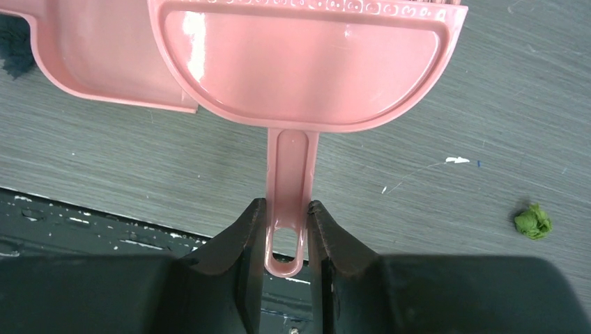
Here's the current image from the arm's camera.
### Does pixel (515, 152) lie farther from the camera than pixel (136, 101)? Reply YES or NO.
YES

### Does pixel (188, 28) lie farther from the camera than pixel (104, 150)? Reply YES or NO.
NO

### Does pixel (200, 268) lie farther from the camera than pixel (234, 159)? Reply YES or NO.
NO

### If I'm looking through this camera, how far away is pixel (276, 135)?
approximately 130 millimeters

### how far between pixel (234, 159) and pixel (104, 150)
approximately 121 millimeters

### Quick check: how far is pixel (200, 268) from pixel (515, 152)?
approximately 391 millimeters

